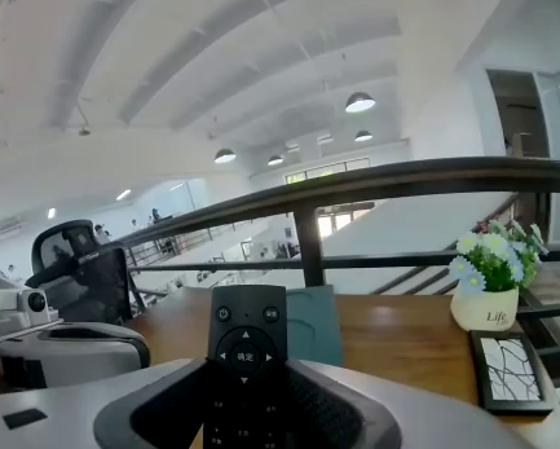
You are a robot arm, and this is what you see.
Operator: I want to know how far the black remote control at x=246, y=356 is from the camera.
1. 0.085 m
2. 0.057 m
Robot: 1.
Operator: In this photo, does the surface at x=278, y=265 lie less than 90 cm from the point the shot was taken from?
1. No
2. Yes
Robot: 2.
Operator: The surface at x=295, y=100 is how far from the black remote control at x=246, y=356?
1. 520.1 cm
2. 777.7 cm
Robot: 1.
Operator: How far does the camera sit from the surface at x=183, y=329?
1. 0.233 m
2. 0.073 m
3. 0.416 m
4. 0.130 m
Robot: 3.
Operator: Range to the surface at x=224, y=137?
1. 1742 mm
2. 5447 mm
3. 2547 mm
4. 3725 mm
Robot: 2.
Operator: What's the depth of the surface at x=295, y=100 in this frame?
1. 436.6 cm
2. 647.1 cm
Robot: 1.
